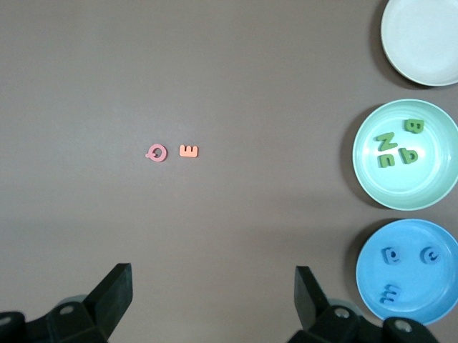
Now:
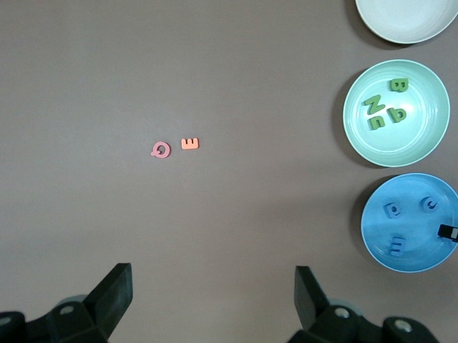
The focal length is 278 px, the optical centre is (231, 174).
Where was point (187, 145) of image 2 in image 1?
[185, 152]
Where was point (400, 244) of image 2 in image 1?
[395, 293]
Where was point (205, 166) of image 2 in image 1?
[201, 178]
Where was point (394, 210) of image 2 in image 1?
[393, 255]
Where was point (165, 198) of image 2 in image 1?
[153, 205]
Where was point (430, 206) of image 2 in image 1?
[431, 257]
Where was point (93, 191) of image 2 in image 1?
[76, 185]
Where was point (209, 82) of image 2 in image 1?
[219, 91]
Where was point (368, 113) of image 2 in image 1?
[379, 149]
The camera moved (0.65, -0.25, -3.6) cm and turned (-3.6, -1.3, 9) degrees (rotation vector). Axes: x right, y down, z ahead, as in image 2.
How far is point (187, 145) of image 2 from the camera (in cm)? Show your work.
Match in image 1: (185, 152)
Lens distortion: small
Corrected for the turn = (185, 152) rotated by (3.6, 1.3, -9) degrees = (187, 142)
Parallax in y = 142 − 145 = -3 px, too small to triangulate
Depth ≈ 54.5 cm
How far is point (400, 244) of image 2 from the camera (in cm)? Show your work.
Match in image 1: (395, 293)
Lens distortion: small
Corrected for the turn = (395, 293) rotated by (3.6, 1.3, -9) degrees = (415, 247)
Parallax in x = 415 − 400 = 15 px
Pixels from centre = 415 − 231 = 184 px
Depth = (focal length × move right − pixels from centre × move ahead) ÷ parallax = (278 × 0.65 − 184 × (-3.6)) ÷ 15 = (180.7 − (-662.4)) ÷ 15 = 843.1 ÷ 15 = 56.2 cm
